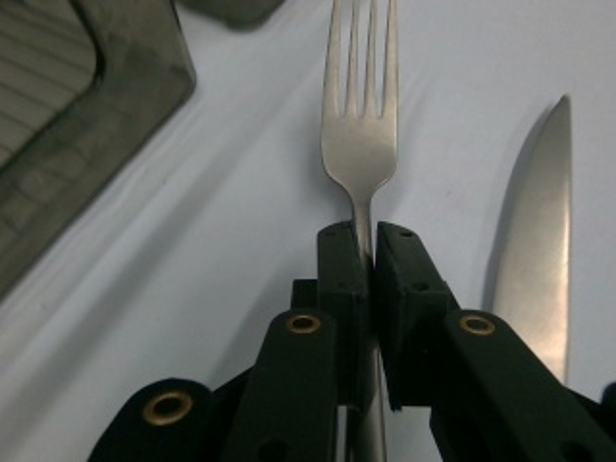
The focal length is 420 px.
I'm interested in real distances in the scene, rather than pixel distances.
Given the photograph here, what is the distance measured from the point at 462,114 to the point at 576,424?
12.4cm

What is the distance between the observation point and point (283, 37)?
0.557 feet

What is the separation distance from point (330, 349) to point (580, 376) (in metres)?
0.084

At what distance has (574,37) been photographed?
0.168 meters

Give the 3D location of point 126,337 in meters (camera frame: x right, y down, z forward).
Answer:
(-0.050, 0.029, 0.116)

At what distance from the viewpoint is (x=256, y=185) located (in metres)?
0.137

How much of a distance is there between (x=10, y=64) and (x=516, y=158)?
191 millimetres

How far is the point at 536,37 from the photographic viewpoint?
0.168 m

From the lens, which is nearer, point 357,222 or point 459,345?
point 459,345

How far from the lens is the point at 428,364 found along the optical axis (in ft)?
0.242

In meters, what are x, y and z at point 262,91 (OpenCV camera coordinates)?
(-0.017, -0.052, 0.156)

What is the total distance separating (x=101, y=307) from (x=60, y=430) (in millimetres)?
32

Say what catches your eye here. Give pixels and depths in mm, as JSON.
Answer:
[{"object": "steel fork", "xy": [359, 124], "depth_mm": 120}]

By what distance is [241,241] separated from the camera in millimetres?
128

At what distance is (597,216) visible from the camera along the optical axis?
12.9cm

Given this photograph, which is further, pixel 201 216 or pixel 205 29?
pixel 205 29

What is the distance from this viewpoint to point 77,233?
13.0 cm
